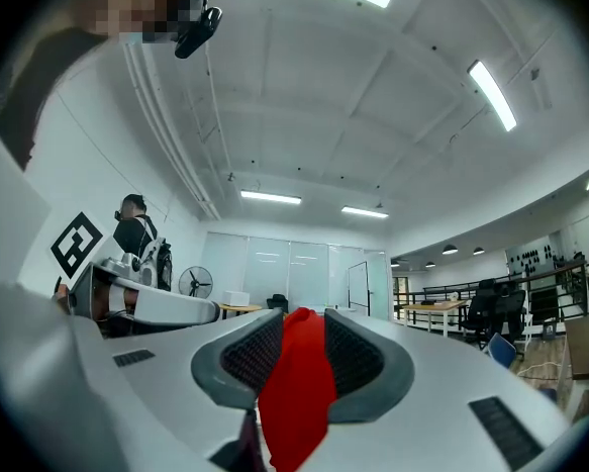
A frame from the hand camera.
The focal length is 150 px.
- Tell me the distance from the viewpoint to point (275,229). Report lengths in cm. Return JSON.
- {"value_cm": 421}
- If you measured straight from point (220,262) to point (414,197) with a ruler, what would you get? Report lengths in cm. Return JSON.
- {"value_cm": 574}
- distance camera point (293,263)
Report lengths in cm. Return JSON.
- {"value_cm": 405}
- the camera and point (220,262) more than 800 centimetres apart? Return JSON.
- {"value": false}
